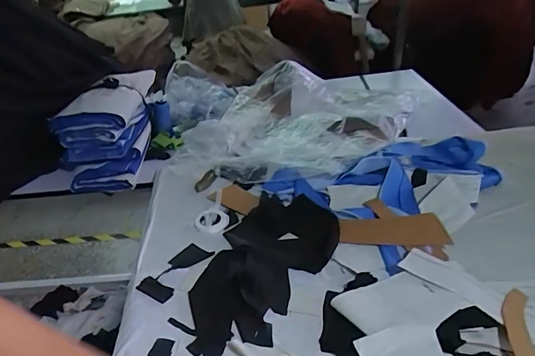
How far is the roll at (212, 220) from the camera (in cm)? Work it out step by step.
Edge pixels: (194, 220), (229, 220)
Real size ~ 6.4 cm
Size in pixels = 229 - 194 = 35 px
Focal length ~ 410 px
Depth = focal length * real size / size in pixels = 410 * 6.4 / 35 = 75.0 cm
